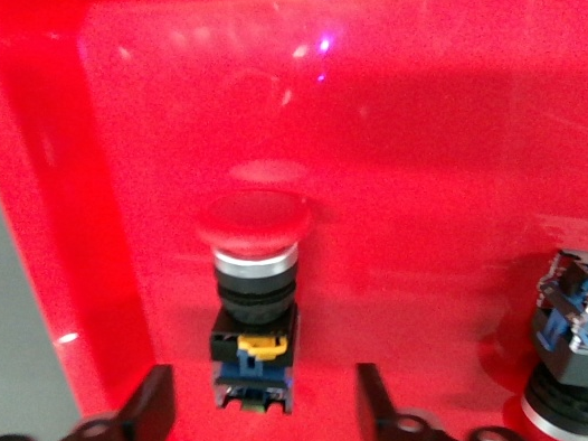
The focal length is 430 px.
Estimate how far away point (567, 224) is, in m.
0.155
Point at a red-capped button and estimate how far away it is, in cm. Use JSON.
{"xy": [253, 224], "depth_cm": 13.9}
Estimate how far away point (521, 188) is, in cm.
15.0
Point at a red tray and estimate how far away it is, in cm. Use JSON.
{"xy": [454, 115], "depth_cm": 14.1}
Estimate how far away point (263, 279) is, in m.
0.140
